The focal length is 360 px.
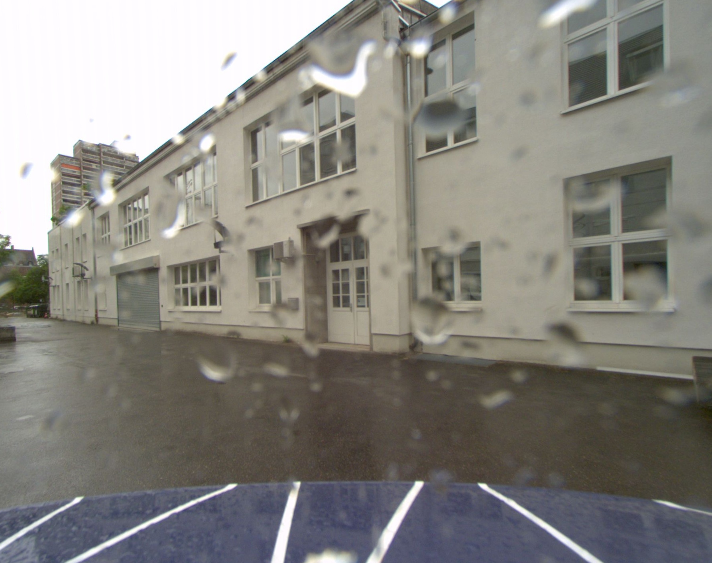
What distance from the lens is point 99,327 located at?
2080cm

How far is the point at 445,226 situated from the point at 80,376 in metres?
8.87

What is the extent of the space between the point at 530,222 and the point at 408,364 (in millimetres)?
3780

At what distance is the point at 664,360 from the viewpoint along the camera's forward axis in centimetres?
653

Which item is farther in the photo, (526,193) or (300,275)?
(300,275)

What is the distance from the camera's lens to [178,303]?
54.4 feet

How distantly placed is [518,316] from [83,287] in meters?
29.8

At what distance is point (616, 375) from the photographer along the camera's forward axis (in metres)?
6.84

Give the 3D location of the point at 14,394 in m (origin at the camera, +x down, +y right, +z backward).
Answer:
(2.09, -6.39, -5.75)

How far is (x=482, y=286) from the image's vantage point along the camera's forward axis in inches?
320

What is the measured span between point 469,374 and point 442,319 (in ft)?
4.43

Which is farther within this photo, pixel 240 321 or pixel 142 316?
pixel 142 316

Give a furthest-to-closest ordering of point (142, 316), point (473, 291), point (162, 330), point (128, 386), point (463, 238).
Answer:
point (142, 316) > point (162, 330) > point (473, 291) > point (463, 238) > point (128, 386)

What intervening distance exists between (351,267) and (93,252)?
22385 mm

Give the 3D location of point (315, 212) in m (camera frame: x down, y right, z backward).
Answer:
(-1.97, -1.25, -10.51)

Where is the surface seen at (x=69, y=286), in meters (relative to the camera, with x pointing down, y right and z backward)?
(0.38, -25.45, -28.48)

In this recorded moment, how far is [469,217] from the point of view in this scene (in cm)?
830

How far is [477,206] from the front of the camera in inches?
322

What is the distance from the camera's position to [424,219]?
8.89 metres

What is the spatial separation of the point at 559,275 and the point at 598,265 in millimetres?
776

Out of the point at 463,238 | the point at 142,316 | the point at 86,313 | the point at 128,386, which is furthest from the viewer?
the point at 86,313

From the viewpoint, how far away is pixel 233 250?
12.7m

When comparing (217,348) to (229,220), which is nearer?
(217,348)
